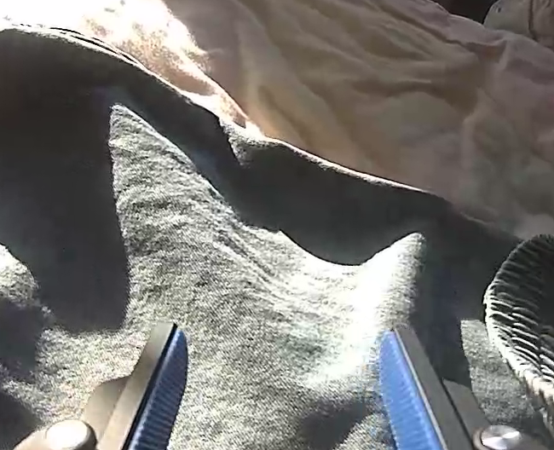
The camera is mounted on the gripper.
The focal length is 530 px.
What depth would a depth sensor at the camera report for the bed seen at 324,65, in centimeters? -> 36.4cm
Find the distance between point 63,442 and the camera. Report lengths in centimeters. -> 7.4cm
Need depth of point 154,156 from the camera. Report lengths in centimeters. -> 23.6cm
In this picture, how far from the camera is the dark grey garment seen at 128,235, in centimeters? -> 21.8cm
Need to know if point 147,146 is further from the camera than point 470,42. -> no
What is the depth value of point 129,89, in centimeters? -> 25.8cm
